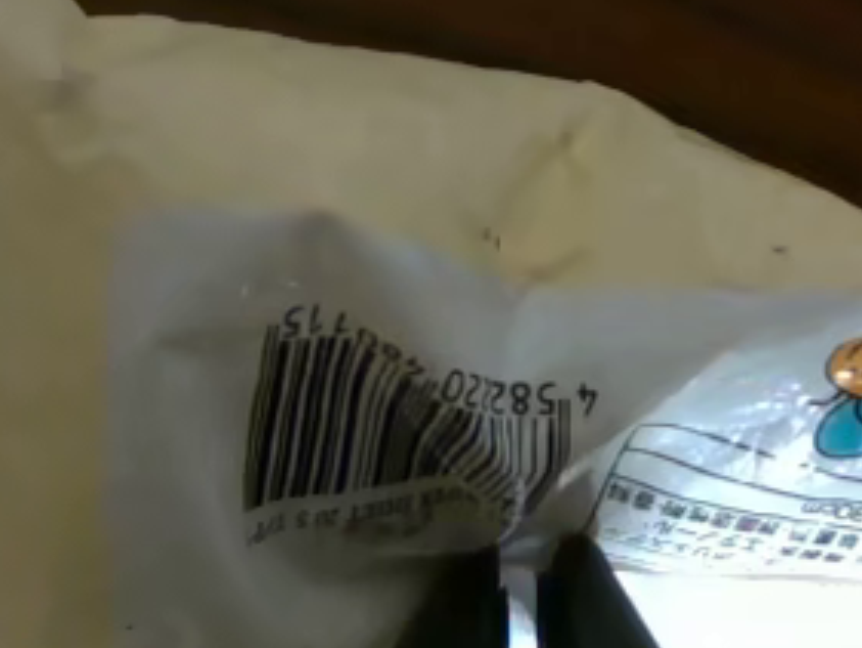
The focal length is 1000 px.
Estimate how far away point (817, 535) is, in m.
0.10
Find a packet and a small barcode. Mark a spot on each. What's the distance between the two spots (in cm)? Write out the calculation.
Packet: pixel (299, 317), depth ≈ 7.7 cm
Small barcode: pixel (354, 422), depth ≈ 8.0 cm
Offset across the image ≈ 0.9 cm
Depth offset = 8.0 - 7.7 = 0.3 cm
Straight-line distance = √(offset across the image² + depth offset²) = √(0.9² + 0.3²) = 0.9 cm
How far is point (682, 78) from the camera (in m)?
0.11
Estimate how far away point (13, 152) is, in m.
0.07
